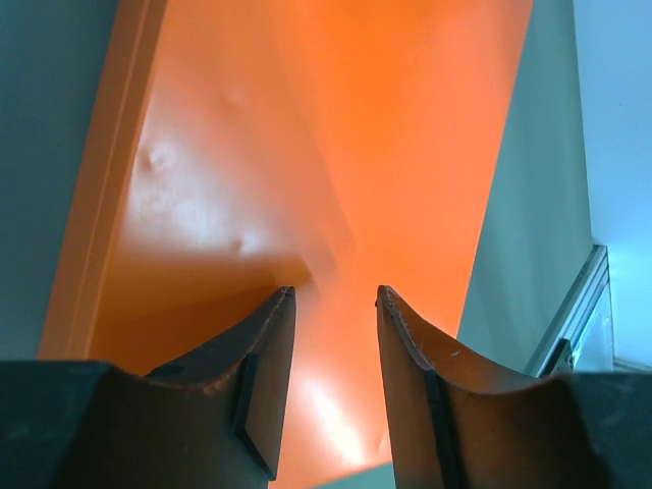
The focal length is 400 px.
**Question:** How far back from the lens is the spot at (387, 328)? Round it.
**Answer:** Around 12 cm.

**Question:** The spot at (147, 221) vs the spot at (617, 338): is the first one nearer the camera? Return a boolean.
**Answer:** True

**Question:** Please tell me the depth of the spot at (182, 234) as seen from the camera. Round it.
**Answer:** Depth: 12 cm.

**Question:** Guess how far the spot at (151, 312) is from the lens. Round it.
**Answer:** Depth: 12 cm.

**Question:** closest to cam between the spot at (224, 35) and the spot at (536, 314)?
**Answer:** The spot at (224, 35) is nearer the lens.

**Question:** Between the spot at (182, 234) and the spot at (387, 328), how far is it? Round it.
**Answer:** My estimate is 7 cm.

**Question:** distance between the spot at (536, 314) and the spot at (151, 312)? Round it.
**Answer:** approx 51 cm

